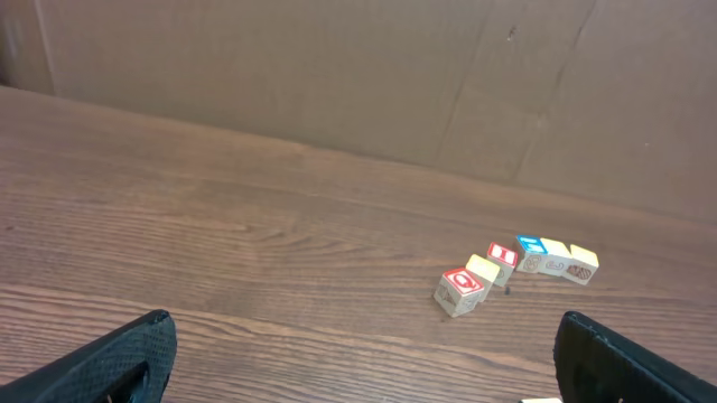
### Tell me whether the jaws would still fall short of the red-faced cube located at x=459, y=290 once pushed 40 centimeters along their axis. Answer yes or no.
No

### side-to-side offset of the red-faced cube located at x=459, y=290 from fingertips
Right by 8.9 centimeters

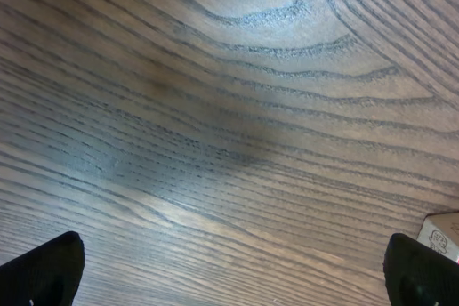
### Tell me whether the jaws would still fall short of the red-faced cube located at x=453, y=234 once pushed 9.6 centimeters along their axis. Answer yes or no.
No

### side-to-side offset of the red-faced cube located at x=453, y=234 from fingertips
Right by 14.4 centimeters

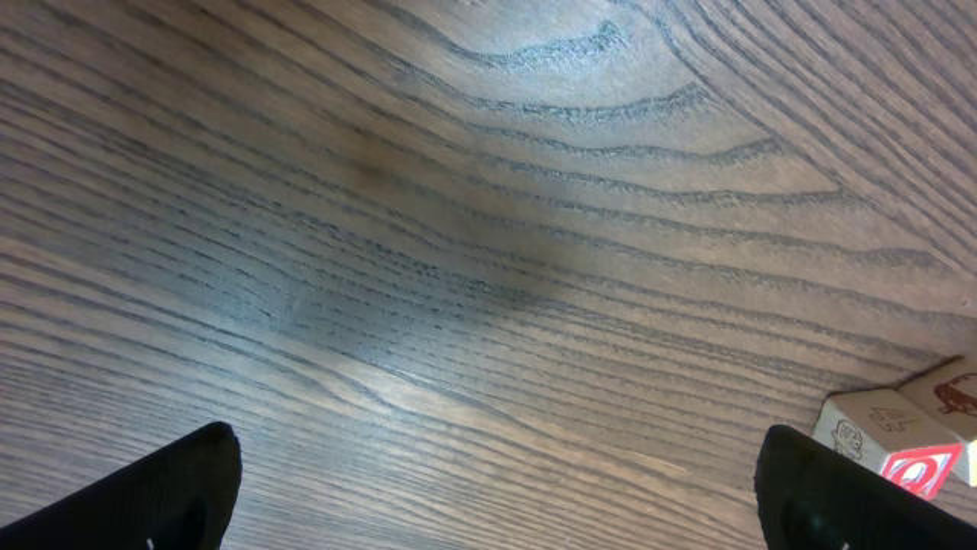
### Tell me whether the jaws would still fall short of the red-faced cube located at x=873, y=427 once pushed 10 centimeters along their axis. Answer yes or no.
No

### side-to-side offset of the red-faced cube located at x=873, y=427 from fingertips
Right by 14.4 centimeters

